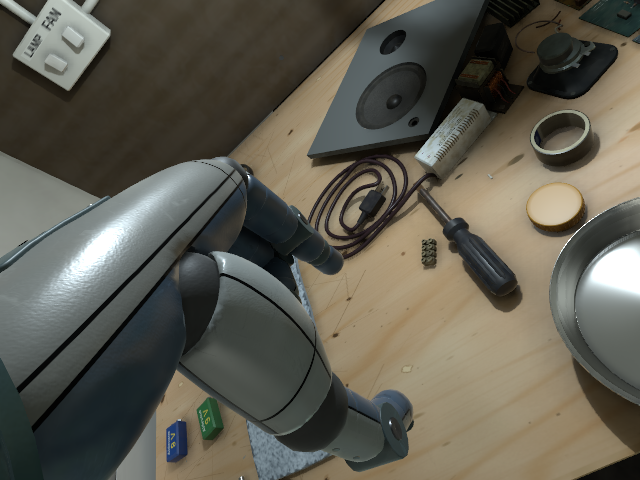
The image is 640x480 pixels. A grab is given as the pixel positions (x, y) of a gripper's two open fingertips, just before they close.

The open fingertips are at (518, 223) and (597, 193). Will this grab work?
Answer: Yes

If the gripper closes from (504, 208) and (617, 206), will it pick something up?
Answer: Yes

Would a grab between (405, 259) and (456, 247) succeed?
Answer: No

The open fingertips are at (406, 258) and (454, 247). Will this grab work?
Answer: No

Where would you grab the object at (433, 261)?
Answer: [[423, 229], [437, 278]]

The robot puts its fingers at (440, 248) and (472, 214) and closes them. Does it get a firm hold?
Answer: Yes

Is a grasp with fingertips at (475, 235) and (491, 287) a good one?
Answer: No

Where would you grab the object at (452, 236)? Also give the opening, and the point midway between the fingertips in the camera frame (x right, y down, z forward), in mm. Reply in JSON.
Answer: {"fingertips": [[460, 274], [503, 242]], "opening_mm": 49, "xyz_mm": [154, 18, 372]}

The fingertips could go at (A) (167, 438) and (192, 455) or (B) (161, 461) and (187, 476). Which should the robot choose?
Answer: A

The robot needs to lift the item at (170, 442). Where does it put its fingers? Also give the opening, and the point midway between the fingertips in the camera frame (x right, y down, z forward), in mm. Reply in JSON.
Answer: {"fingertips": [[178, 468], [180, 414]], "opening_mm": 69, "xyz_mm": [-194, 276, 539]}

